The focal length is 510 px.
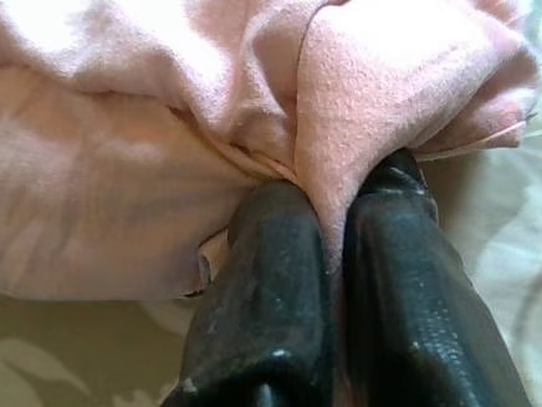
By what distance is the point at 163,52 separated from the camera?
10.2cm

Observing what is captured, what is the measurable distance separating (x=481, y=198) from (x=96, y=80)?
0.388 feet

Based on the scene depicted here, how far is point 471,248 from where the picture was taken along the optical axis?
15.3 cm

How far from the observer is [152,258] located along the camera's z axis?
0.113 meters

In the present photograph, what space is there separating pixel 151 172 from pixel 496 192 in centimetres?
11.2

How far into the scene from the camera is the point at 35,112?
0.122 m

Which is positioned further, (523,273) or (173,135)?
(523,273)

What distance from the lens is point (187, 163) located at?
0.101m

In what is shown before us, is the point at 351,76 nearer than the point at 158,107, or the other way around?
the point at 351,76

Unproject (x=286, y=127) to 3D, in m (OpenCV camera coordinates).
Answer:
(0.003, -0.014, 0.090)

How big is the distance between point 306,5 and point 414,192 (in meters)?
0.040

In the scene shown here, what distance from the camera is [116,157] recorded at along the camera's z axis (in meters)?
0.108

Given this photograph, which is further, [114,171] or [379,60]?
[114,171]

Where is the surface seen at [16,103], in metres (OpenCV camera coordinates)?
(-0.061, -0.024, 0.125)

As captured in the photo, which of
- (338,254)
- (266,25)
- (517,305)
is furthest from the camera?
(517,305)

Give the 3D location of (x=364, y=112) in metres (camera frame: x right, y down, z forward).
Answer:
(0.015, -0.015, 0.079)

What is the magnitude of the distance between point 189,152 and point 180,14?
0.115 ft

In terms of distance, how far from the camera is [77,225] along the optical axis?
11.4 cm

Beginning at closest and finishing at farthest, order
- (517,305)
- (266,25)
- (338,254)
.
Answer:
1. (338,254)
2. (266,25)
3. (517,305)

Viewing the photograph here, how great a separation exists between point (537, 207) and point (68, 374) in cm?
18.2

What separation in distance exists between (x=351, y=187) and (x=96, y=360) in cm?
15.1

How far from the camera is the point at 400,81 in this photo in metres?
0.081

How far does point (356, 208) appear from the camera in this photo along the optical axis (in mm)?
73
